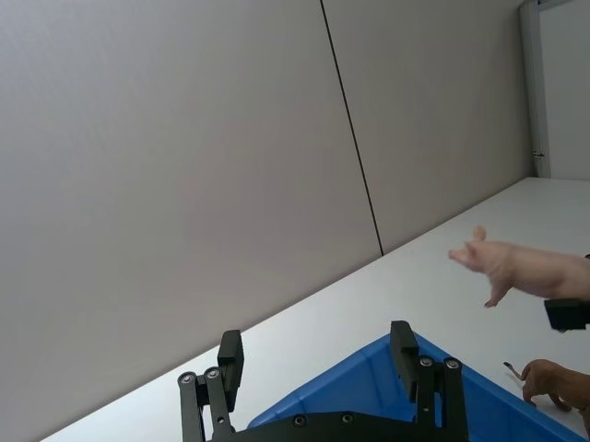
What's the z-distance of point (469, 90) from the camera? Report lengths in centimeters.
Approximately 68.7 centimeters

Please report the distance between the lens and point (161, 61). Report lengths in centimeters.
Approximately 45.2 centimeters

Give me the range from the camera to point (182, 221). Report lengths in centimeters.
Approximately 48.9 centimeters

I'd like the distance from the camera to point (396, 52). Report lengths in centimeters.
Approximately 60.3 centimeters

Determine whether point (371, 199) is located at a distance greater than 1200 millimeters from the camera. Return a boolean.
False

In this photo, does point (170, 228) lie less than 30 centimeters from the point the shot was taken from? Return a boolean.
False

